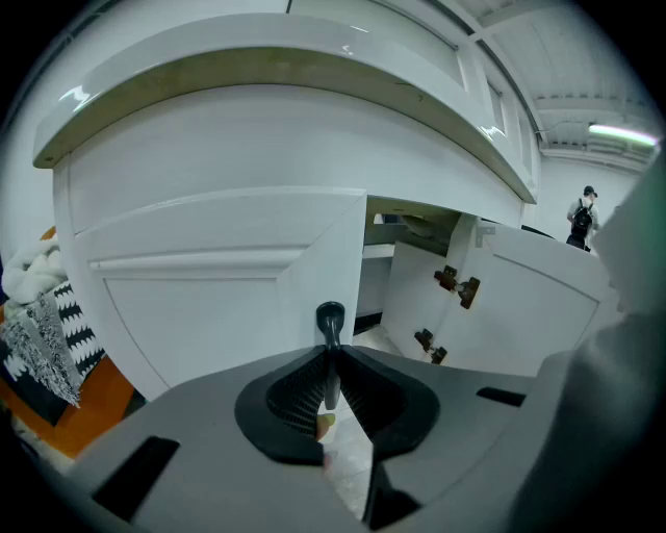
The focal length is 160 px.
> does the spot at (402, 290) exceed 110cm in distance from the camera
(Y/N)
N.
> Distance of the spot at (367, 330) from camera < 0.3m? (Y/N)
N.
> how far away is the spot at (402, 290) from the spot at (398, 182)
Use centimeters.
38.6cm.
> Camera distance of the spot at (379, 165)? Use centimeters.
12.6cm.
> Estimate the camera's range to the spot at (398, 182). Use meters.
0.138m.
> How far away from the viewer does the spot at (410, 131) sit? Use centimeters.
12.1cm.
